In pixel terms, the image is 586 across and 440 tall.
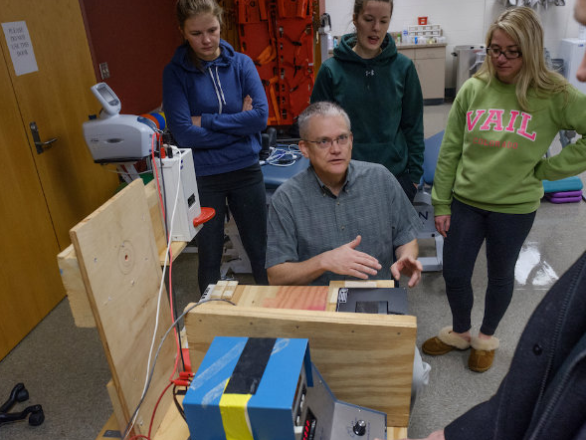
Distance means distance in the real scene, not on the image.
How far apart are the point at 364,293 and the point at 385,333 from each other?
11.4 inches

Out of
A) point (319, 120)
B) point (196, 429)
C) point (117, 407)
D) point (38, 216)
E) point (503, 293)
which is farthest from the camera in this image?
point (38, 216)

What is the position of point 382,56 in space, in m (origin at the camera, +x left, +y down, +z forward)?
(-0.44, -0.80, 2.29)

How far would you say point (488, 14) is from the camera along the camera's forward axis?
7.41 metres

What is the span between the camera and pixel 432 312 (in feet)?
9.09

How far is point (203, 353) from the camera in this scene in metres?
1.17

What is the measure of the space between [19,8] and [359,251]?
2526 mm

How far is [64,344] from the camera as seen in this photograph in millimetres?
2805

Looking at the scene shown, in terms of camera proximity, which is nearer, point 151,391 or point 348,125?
point 151,391

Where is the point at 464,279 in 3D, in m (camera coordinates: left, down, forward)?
(-0.80, 0.28, 2.16)

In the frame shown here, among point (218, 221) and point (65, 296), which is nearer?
point (218, 221)

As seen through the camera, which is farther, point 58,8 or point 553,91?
point 58,8

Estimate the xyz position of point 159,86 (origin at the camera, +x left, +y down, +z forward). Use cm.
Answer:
(126, -127, 456)

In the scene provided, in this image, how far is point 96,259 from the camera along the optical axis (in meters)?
0.96

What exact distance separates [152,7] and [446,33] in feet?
16.5

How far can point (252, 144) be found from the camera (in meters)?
2.52

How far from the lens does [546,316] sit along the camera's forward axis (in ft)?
2.46

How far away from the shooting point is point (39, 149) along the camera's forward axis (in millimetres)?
2992

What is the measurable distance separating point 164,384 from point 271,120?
3.79 m

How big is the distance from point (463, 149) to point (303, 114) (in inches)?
29.2

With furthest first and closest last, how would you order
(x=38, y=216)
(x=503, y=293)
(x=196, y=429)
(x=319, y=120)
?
(x=38, y=216) > (x=503, y=293) > (x=319, y=120) > (x=196, y=429)

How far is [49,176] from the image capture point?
309 cm

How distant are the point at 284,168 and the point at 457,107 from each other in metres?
1.55
